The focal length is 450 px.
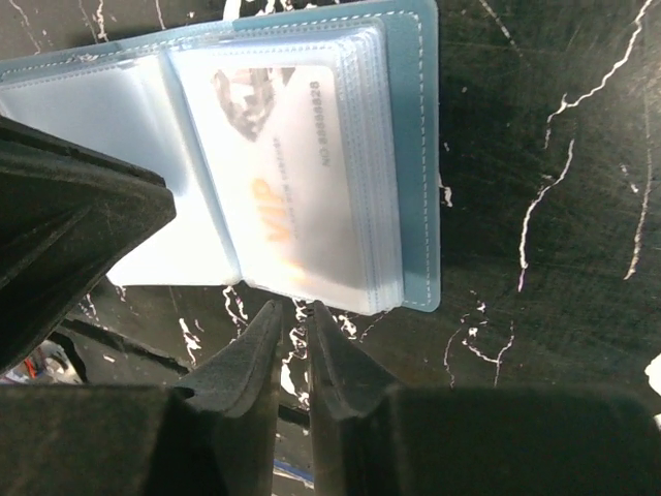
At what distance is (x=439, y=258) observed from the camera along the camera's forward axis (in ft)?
0.52

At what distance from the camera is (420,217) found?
0.481 ft

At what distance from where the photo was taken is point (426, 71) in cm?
12.1

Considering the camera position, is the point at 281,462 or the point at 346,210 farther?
the point at 281,462

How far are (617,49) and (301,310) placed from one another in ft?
0.48

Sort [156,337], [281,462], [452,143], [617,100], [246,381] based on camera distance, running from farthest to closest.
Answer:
[281,462] → [156,337] → [452,143] → [617,100] → [246,381]

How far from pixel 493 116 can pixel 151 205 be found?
0.11 meters

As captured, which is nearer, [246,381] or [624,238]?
[246,381]

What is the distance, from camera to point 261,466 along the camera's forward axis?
3.35 inches

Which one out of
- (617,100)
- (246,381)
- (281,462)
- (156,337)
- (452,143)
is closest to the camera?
(246,381)

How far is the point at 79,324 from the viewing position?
1.053 feet

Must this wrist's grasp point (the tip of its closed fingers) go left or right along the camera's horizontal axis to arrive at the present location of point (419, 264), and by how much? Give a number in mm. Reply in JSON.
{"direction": "right", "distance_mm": 43}

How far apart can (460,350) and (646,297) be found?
0.217ft

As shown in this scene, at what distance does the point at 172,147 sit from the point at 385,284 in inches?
3.51

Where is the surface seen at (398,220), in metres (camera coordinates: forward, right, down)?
(0.148, 0.022, -0.009)

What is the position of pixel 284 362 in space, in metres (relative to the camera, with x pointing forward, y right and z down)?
(0.238, -0.025, 0.061)

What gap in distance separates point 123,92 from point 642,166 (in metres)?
0.15

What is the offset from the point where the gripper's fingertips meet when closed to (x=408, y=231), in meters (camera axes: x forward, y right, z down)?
(0.003, 0.038, -0.026)

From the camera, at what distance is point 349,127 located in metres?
0.12

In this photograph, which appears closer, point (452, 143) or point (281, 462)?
point (452, 143)

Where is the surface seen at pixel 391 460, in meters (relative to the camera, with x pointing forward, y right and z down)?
(0.037, 0.005, 0.018)

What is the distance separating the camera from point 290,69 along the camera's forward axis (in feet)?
0.39

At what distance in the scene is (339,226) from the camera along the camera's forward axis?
14.6 centimetres

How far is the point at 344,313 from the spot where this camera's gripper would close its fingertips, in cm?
5.2

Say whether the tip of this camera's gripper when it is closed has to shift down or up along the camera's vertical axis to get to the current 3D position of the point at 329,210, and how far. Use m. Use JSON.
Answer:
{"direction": "up", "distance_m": 0.033}

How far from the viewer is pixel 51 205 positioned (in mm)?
114
